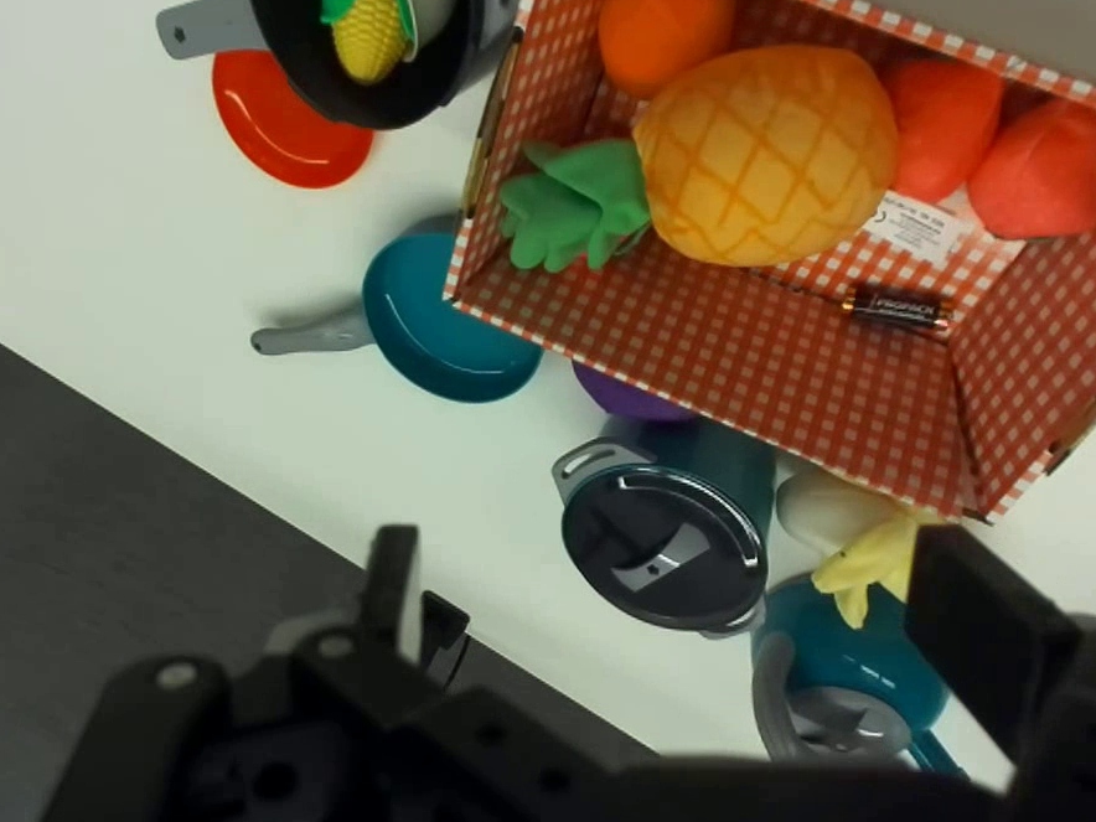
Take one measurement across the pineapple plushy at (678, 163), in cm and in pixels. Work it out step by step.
Real size: about 15.0 cm
Edges: (516, 178), (897, 144)
Apparent size = sqrt((897 - 516)^2 + (178 - 144)^2) = 383 px
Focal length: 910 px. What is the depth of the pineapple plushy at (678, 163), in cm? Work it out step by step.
Distance from the camera = focal length * real size / apparent size = 910 * 15.0 / 383 = 35.6 cm
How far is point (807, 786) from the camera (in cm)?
9.3
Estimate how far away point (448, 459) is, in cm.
63.1
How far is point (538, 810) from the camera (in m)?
0.08
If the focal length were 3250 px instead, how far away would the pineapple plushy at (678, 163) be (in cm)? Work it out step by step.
Distance from the camera = focal length * real size / apparent size = 3250 * 15.0 / 383 = 127.3 cm
